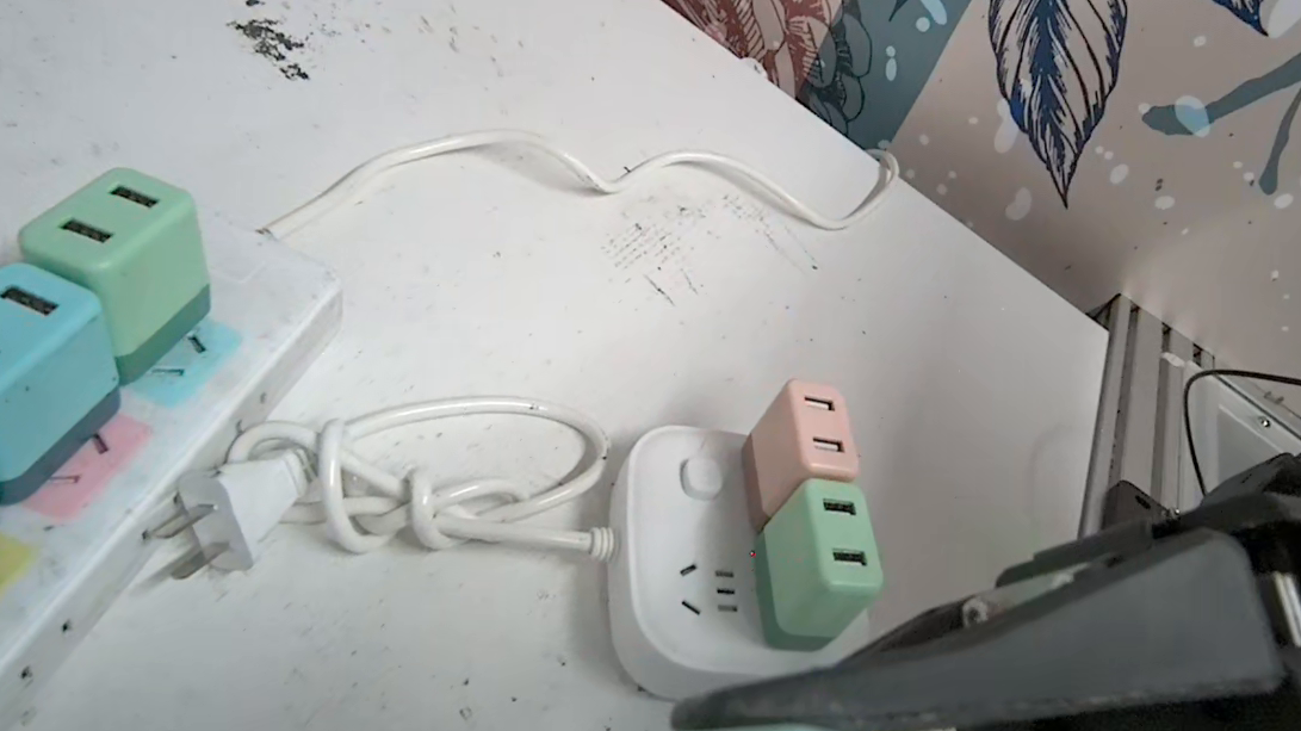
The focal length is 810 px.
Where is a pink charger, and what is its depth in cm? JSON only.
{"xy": [799, 433], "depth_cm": 29.1}
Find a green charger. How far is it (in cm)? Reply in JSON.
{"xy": [817, 558], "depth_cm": 26.5}
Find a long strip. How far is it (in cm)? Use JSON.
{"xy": [278, 311], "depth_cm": 28.8}
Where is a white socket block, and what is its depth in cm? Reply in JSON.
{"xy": [686, 520], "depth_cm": 30.5}
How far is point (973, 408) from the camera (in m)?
0.476
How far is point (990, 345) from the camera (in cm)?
52.3
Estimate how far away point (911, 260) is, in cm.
54.7
